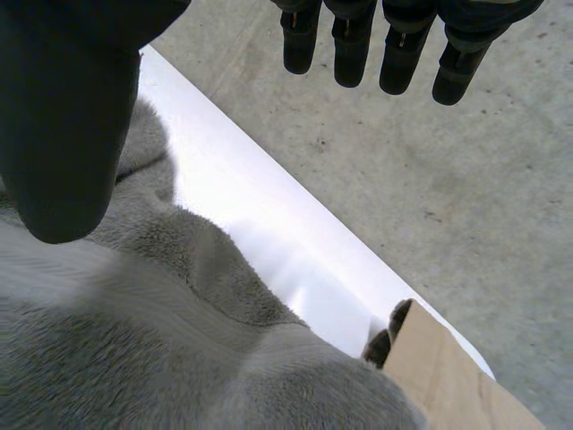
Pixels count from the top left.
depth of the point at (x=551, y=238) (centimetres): 49.9
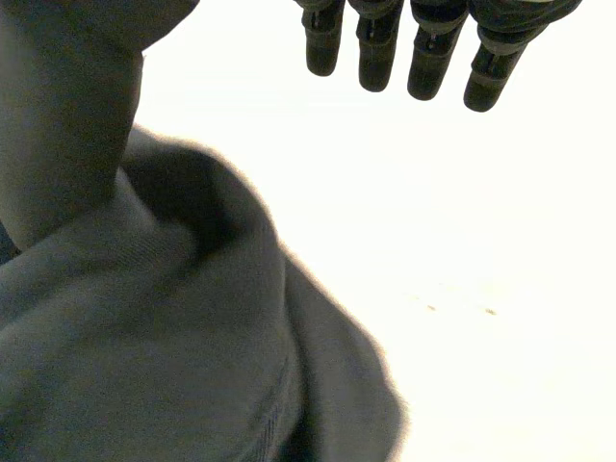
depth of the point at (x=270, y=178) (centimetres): 60.2
